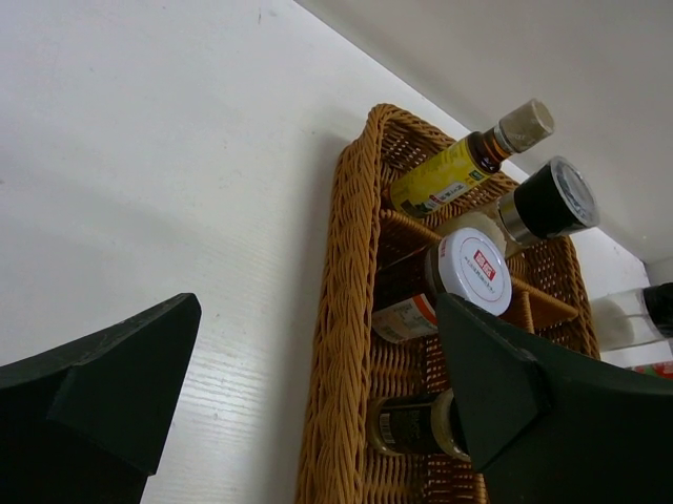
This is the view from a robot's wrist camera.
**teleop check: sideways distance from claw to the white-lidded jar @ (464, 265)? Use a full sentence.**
To line the gripper up with the white-lidded jar @ (464, 265), it needs to move 90 mm right.

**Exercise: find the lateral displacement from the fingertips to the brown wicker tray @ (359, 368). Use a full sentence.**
The lateral shift required before the jaws line up with the brown wicker tray is 22 mm right.

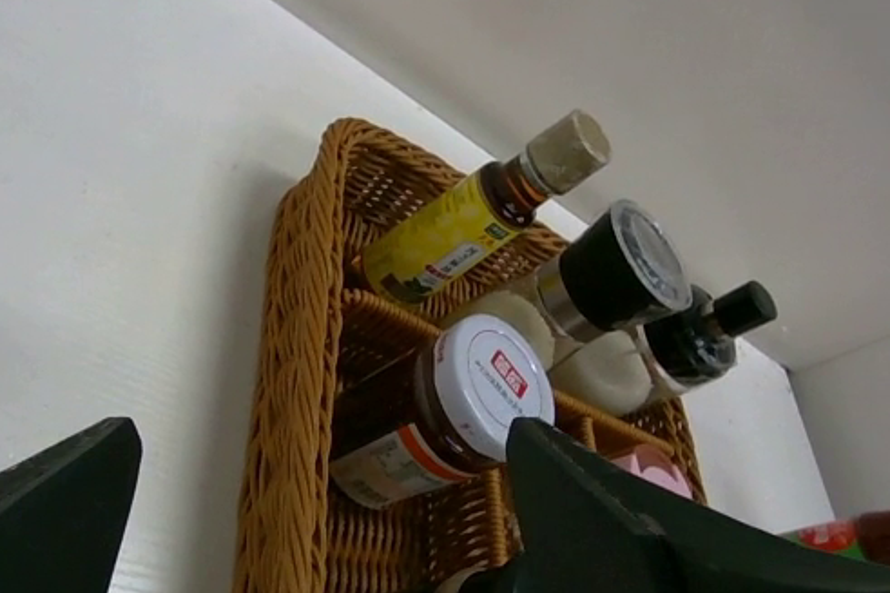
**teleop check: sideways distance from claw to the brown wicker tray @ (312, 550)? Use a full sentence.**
To line the gripper up with the brown wicker tray, it needs to move 6 mm left.

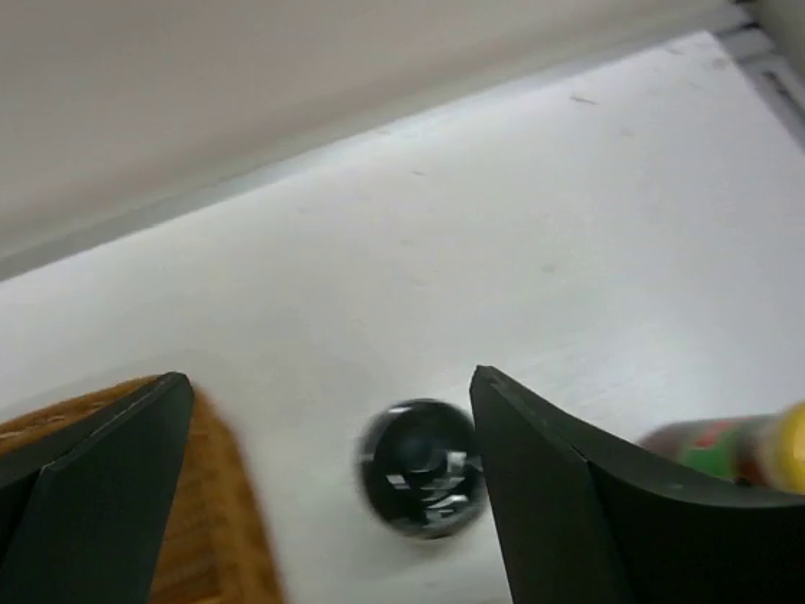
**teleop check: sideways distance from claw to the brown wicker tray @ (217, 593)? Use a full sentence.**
To line the gripper up with the brown wicker tray, it needs to move 60 mm left.

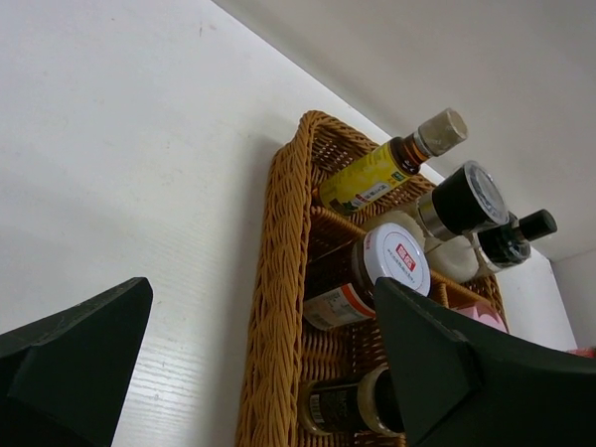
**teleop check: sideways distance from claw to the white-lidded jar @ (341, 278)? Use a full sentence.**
To line the gripper up with the white-lidded jar @ (341, 278), it needs to move 55 mm right.

